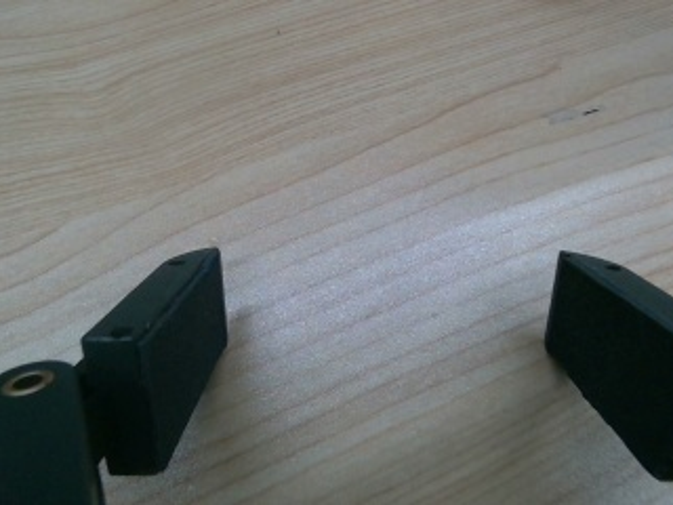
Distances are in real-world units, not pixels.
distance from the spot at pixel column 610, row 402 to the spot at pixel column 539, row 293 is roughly 4.0 centimeters
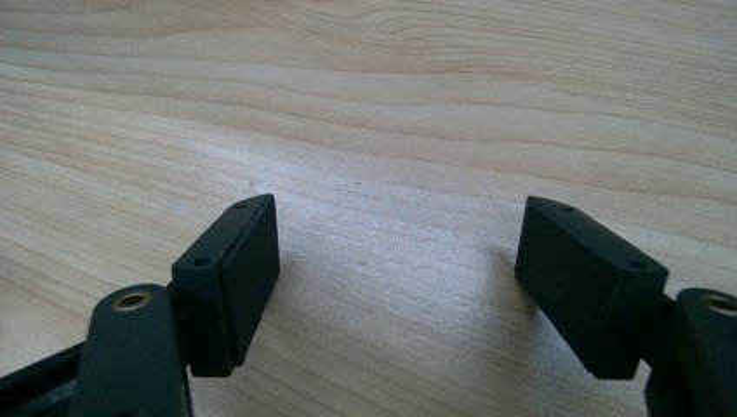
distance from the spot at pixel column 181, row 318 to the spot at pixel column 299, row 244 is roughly 4.6 centimeters
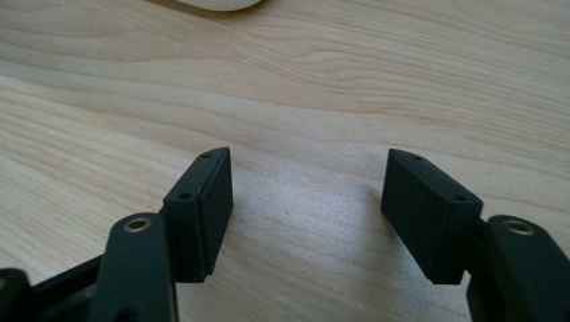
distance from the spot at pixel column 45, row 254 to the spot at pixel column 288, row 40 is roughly 13.5 centimeters
